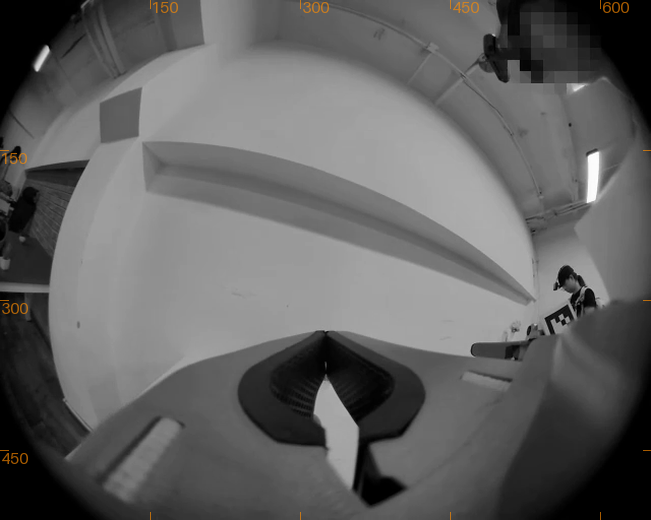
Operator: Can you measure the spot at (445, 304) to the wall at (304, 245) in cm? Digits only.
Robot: 87.0
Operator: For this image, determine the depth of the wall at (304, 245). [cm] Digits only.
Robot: 59.4
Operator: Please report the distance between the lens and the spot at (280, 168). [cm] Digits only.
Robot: 48.8
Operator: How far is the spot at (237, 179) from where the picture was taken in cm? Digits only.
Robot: 55.9
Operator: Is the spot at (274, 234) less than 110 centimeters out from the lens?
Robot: yep
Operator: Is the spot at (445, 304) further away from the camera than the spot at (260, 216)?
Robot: yep
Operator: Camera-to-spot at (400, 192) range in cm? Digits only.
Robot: 55.0
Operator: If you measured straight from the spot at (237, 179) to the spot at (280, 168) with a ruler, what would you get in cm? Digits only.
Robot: 22.5
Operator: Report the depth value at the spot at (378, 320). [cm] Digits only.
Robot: 62.2
